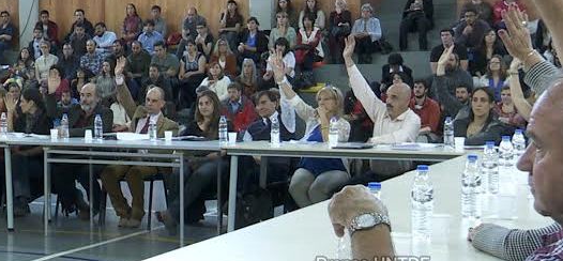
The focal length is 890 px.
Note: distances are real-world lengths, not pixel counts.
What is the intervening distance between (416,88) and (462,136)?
66 cm

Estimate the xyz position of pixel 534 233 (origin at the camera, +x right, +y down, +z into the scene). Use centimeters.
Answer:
(60, 25, 220)

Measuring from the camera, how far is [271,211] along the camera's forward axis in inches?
250

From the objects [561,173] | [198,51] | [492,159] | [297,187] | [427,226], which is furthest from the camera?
[198,51]

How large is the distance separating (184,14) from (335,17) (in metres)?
2.74

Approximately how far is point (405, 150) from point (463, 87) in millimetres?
2279

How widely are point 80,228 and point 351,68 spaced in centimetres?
241

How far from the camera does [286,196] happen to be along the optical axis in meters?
6.52

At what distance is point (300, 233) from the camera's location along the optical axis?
105 inches

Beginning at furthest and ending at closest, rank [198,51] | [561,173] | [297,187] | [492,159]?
[198,51] → [297,187] → [492,159] → [561,173]

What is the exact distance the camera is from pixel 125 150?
6.90 m

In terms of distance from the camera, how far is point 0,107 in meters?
8.08

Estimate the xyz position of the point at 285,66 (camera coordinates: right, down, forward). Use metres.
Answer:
(0.04, -0.70, 9.81)

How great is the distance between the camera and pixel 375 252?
4.61 feet

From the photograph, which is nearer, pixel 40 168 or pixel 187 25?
pixel 40 168

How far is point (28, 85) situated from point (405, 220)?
596 centimetres

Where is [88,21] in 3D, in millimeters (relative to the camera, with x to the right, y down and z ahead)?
(-2695, -1518, 12323)

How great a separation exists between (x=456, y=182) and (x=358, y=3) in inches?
296

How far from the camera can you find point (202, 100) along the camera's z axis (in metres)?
6.82

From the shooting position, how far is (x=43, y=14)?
12.7 m

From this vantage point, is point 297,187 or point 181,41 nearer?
point 297,187

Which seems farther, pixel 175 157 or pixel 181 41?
pixel 181 41

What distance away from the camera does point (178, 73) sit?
10.6m
